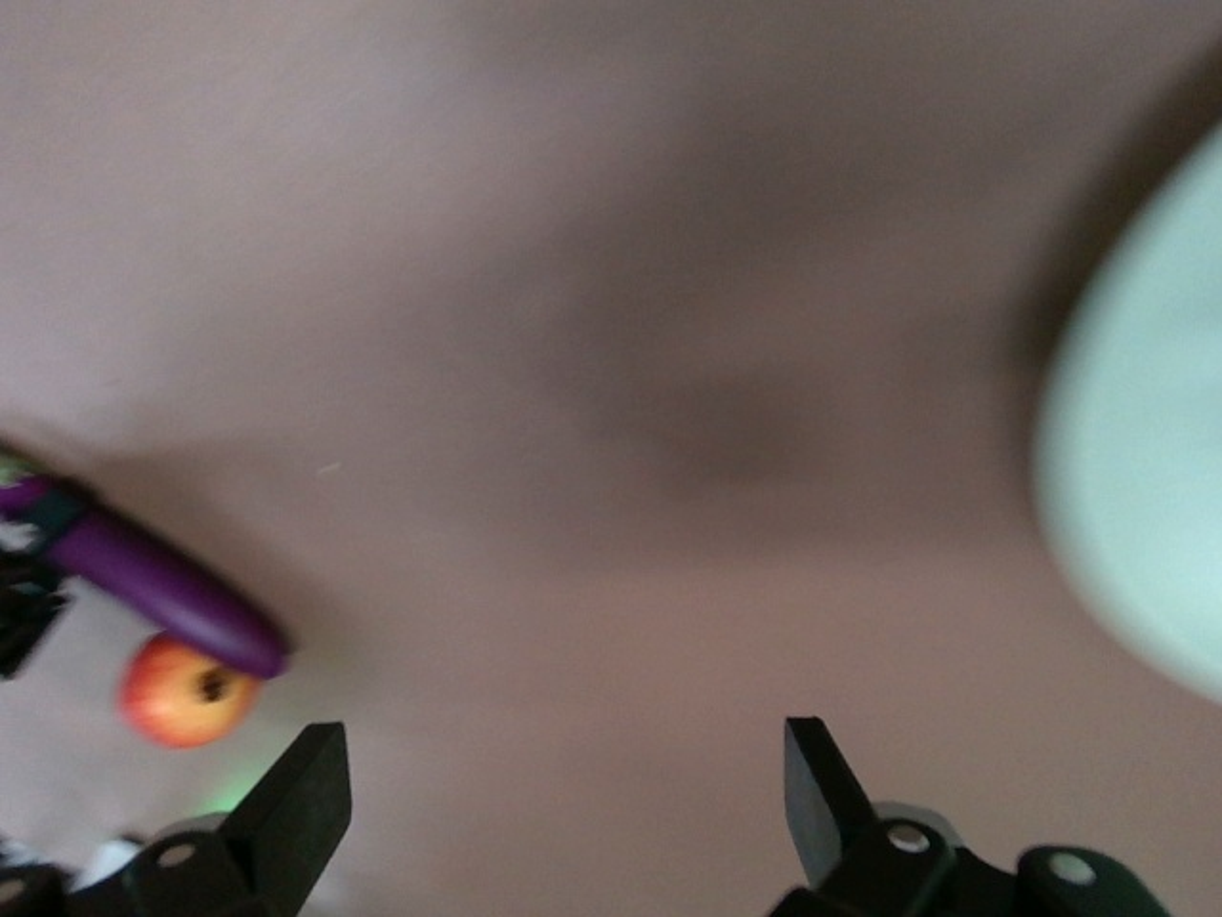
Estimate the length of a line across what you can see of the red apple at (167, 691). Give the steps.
Physical span ≈ 7.3 cm
Opposite edges: (126, 671), (236, 725)
Span in pixels = sqrt((236 - 126)^2 + (725 - 671)^2) = 123 px
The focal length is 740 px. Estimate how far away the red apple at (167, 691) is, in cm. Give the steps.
Distance = focal length * physical span / span in pixels = 740 * 7.3 / 123 = 43.9 cm
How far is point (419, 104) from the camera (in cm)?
21.7
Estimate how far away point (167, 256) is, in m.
0.293
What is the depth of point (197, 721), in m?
0.449
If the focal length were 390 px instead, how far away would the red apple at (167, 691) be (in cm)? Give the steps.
Distance = focal length * physical span / span in pixels = 390 * 7.3 / 123 = 23.1 cm
